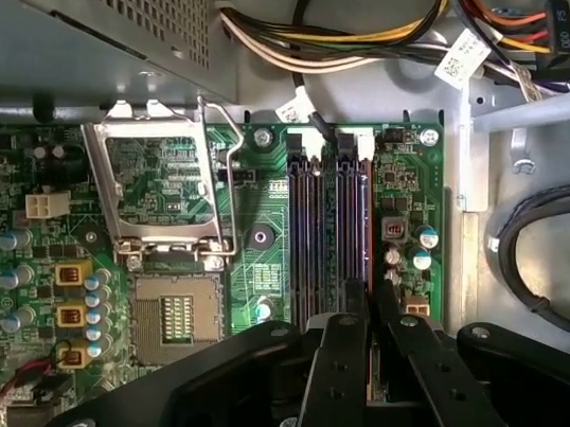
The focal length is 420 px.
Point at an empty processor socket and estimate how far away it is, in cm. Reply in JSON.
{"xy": [175, 316], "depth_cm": 18.6}
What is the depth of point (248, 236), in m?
0.184
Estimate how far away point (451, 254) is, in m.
0.196
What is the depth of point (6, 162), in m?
0.181
